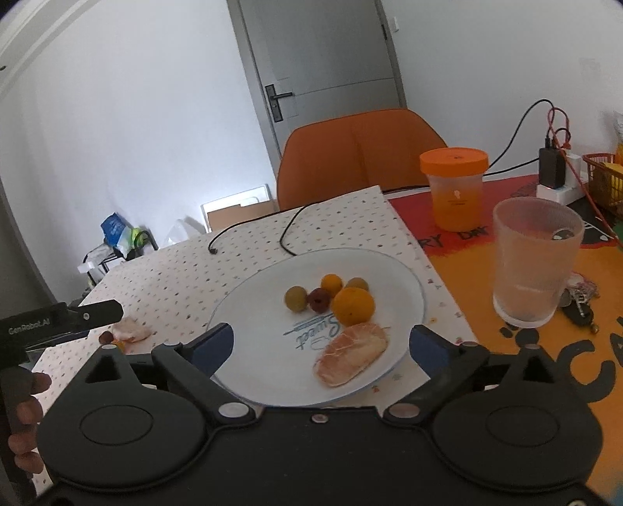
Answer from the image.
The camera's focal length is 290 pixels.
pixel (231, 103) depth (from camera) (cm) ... 149.8
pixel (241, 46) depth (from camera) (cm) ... 131.7
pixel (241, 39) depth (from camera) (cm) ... 129.3
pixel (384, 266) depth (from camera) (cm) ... 29.7
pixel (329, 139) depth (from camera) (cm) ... 74.2
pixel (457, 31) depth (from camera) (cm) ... 73.3
